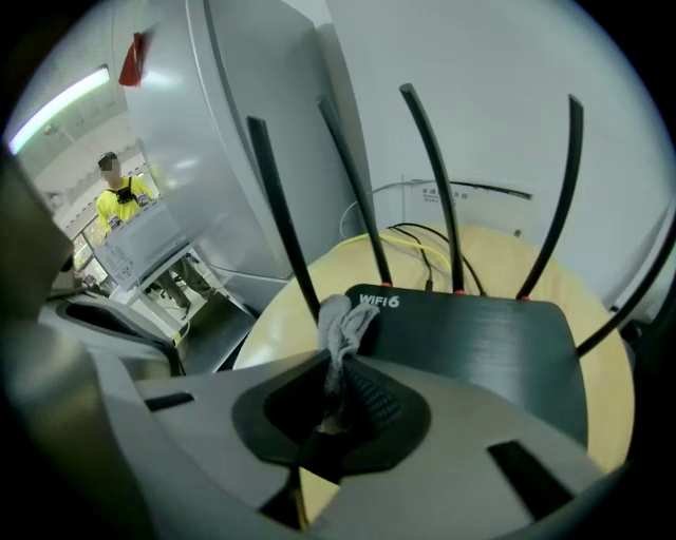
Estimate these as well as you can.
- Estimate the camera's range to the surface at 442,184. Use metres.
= 0.100
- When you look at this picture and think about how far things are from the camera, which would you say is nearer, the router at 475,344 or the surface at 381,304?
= router at 475,344
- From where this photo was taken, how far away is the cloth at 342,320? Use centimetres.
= 12.1
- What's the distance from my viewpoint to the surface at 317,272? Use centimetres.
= 29.1
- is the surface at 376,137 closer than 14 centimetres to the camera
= no
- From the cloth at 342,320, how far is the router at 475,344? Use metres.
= 0.113
